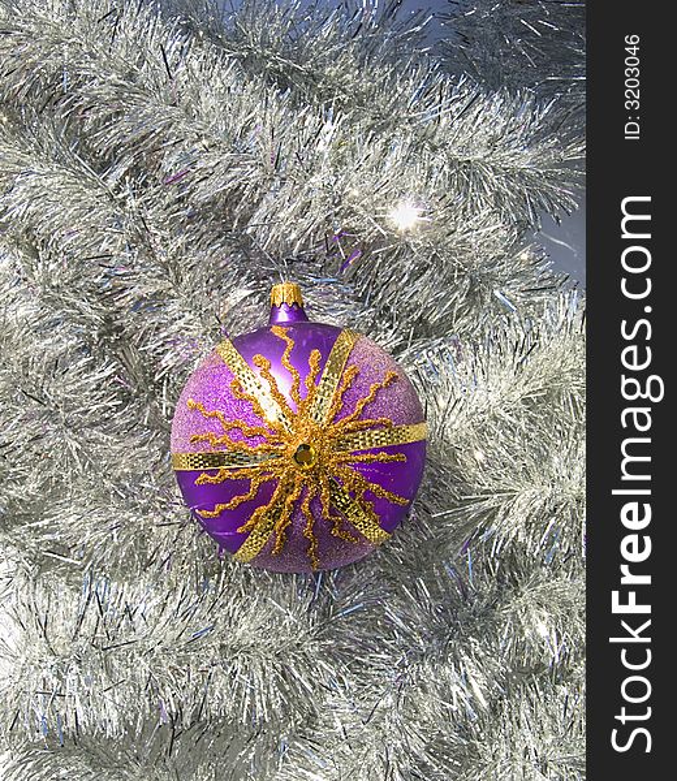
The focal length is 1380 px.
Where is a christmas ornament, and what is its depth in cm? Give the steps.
Position in the image: (297, 441)
Edges: (276, 285), (315, 569)
Size in the image = √((315 - 276)² + (569 - 285)²) = 287 px
True size ≈ 9.0 cm
Depth = focal length · true size / size in the image = 1380 · 9.0 / 287 = 43.3 cm
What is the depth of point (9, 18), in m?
0.474
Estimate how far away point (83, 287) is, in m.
0.490
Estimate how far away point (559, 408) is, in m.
0.480
